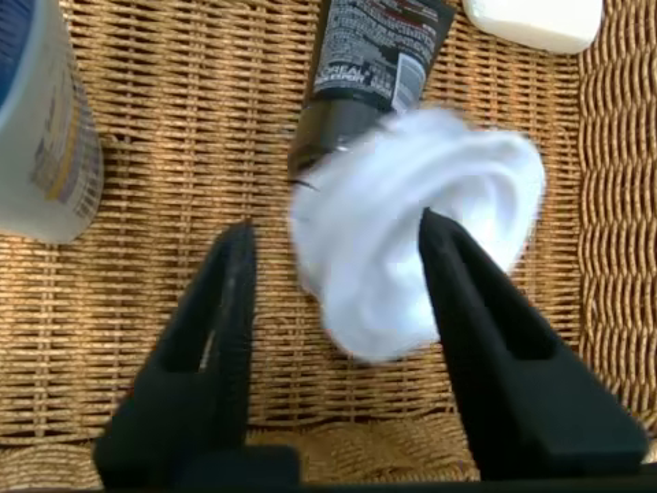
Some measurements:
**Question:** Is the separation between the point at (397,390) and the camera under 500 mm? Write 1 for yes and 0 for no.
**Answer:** 1

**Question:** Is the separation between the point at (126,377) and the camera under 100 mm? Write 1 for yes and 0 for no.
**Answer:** 0

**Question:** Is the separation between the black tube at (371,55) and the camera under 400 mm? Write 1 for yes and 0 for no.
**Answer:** 1

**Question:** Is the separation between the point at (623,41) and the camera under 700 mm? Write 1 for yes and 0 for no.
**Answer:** 1

